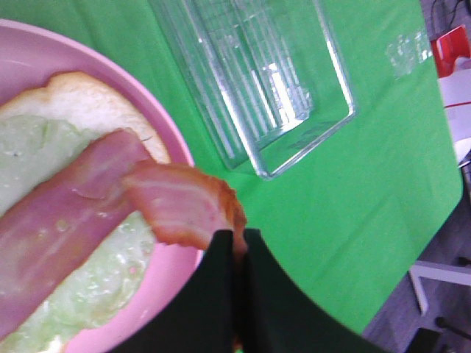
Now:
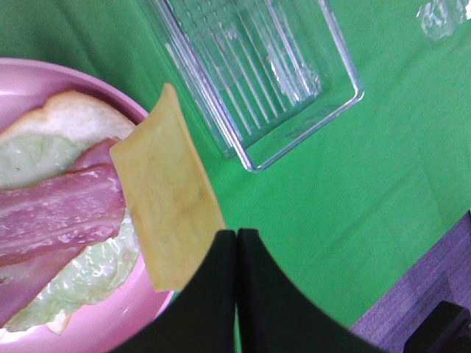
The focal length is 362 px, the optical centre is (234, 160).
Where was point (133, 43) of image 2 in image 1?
[141, 37]
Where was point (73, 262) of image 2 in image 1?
[75, 273]
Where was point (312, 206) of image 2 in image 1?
[306, 225]
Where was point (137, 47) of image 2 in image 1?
[145, 42]
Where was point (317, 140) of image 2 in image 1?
[310, 158]
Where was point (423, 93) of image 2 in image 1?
[392, 122]
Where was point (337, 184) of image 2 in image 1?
[327, 204]
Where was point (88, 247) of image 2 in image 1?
[91, 256]
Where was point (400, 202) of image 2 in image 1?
[380, 225]
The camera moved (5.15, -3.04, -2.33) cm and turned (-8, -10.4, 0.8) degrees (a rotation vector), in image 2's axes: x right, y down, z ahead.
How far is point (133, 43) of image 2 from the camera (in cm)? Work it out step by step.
Same point in image 1: (141, 37)
Lens distortion: small
Without the rotation = (141, 37) rotated by (8, 10.4, -0.8) degrees = (203, -17)
Disparity in x = 203 - 133 = 70 px
Pixels from centre = 203 - 234 = -31 px
Depth = (focal length · move right - pixels from centre · move ahead) / disparity = (362 · 5.15 - (-31) · (-2.33)) / 70 = (1864.3 - 72.23) / 70 = 1792.07 / 70 = 25.6 cm
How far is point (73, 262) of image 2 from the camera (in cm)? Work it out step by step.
Same point in image 1: (75, 273)
Lens distortion: small
Without the rotation = (75, 273) rotated by (8, 10.4, -0.8) degrees = (153, 216)
Disparity in x = 153 - 73 = 80 px
Pixels from centre = 153 - 234 = -81 px
Depth = (focal length · move right - pixels from centre · move ahead) / disparity = (362 · 5.15 - (-81) · (-2.33)) / 80 = (1864.3 - 188.73) / 80 = 1675.57 / 80 = 20.9 cm
